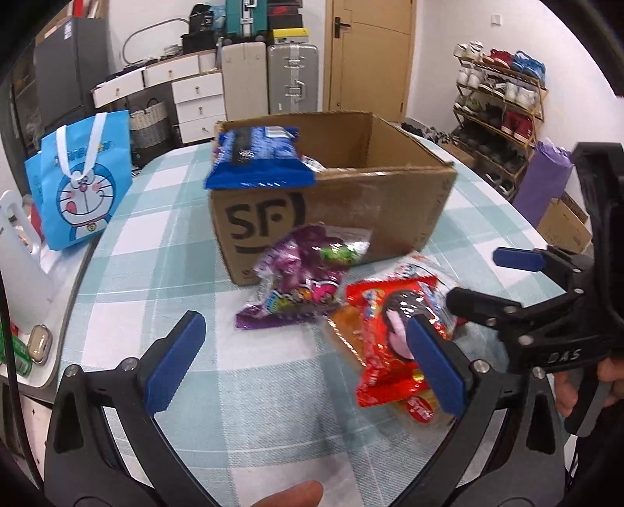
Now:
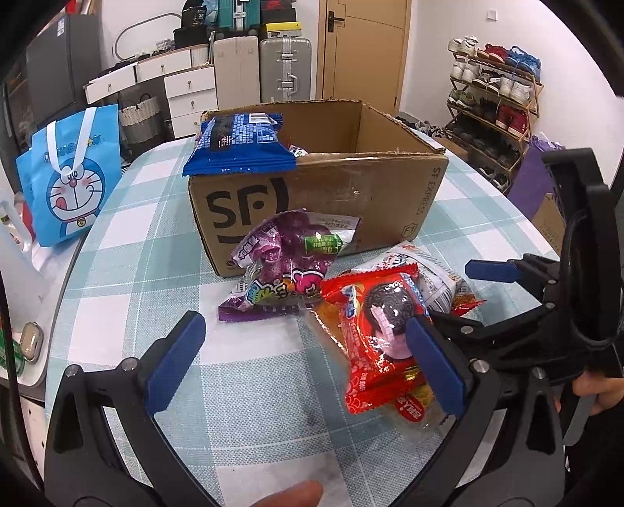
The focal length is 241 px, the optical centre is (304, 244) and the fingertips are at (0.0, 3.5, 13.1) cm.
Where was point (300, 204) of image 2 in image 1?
[317, 217]
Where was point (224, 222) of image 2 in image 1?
[242, 233]
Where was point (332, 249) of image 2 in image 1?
[347, 261]
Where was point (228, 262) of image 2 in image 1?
[244, 271]
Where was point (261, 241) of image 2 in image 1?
[281, 254]
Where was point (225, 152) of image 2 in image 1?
[246, 166]
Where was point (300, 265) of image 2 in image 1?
[316, 276]
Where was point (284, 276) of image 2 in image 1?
[301, 286]
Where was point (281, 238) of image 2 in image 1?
[299, 250]
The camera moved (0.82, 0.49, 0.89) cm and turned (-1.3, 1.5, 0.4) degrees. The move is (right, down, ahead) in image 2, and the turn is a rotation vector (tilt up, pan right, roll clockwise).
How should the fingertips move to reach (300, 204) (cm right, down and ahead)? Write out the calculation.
Same point in image 1: (317, 217)
Lens distortion: small
Corrected for the turn = (317, 217) rotated by (1.3, -1.5, -0.4) degrees = (310, 211)
Disparity in x = 310 - 300 = 10 px
Pixels from centre = 310 - 304 = 6 px
Depth = (focal length * move right - pixels from centre * move ahead) / disparity = (241 * 0.82 - 6 * 0.89) / 10 = (197.62 - 5.34) / 10 = 192.28 / 10 = 19.2 cm
Right of the camera = (x - centre x) * depth / focal length = (300 - 304) * 19.2 / 241 = -0.3 cm
Down from the camera = (y - centre y) * depth / focal length = (204 - 244) * 19.2 / 241 = -3.2 cm
From the fingertips = (right, down, depth) - fingertips = (-0.3, -3.2, 19.2) - (0.0, 3.5, 13.1) = (-0.3, -6.7, 6.1) cm
Between the fingers? no
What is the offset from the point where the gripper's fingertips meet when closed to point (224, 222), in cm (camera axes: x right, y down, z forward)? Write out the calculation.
Same point in image 1: (242, 233)
Lens distortion: too large to triangulate
Depth: about 18.8 cm
Right of the camera: about -6.6 cm
Down from the camera: about -1.8 cm
From the fingertips = (right, down, depth) - fingertips = (-6.6, -1.8, 18.8) - (0.0, 3.5, 13.1) = (-6.6, -5.3, 5.7) cm
Between the fingers? no
